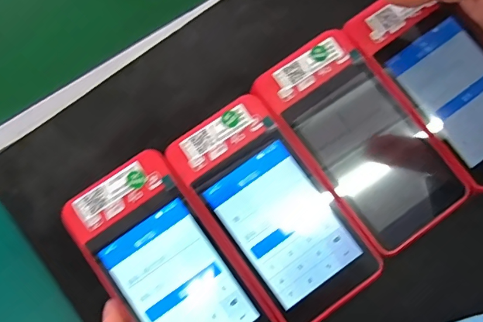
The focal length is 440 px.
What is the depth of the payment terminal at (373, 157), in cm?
24.7
